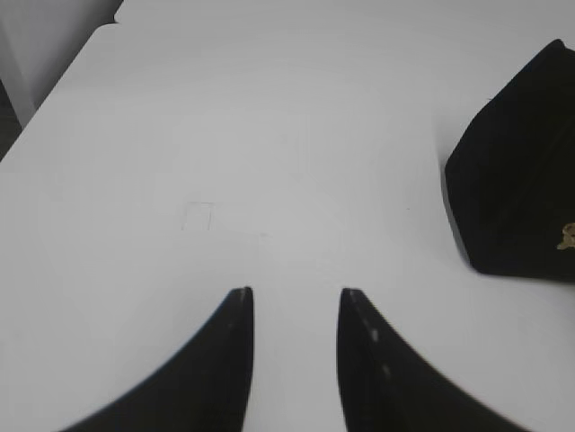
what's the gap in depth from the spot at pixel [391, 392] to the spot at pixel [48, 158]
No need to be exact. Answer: About 42 cm
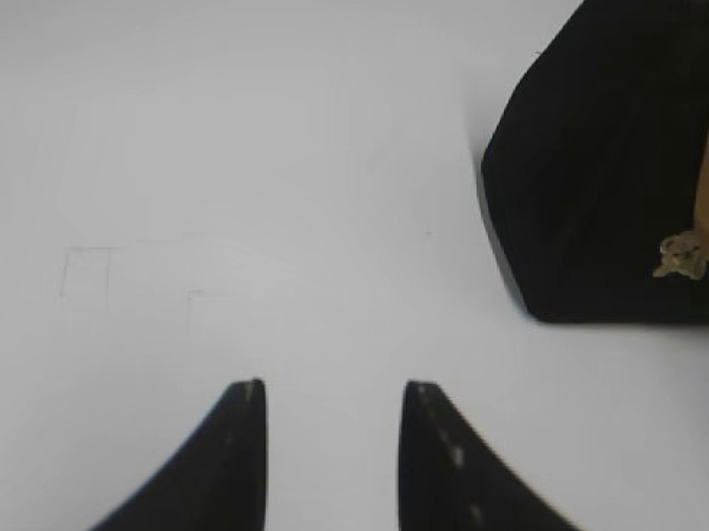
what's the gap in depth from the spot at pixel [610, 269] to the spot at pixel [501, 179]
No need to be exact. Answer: About 7 cm
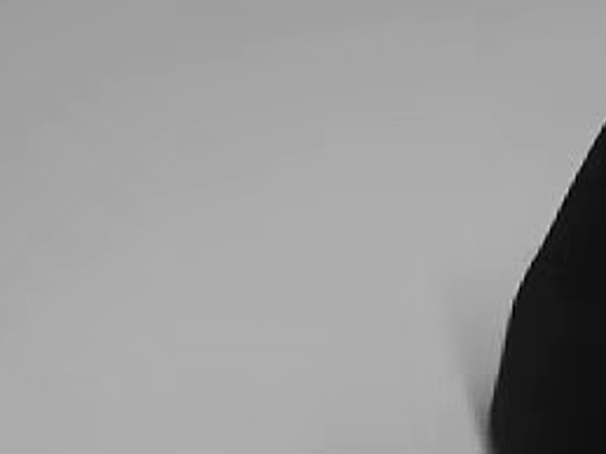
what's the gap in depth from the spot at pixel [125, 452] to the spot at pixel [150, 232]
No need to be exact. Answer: About 11 cm
